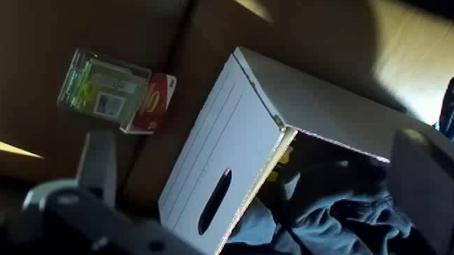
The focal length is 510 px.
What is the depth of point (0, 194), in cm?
81.9
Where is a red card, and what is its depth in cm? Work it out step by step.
Position in the image: (151, 108)
Endpoints: (141, 133), (167, 74)
Apparent span = sqrt((167 - 141)**2 + (133 - 74)**2) = 64 px
True span ~ 10.7 cm
Depth = focal length * true span / apparent span = 510 * 10.7 / 64 = 85.3 cm
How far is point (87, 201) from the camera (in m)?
0.117
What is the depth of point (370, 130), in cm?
69.3
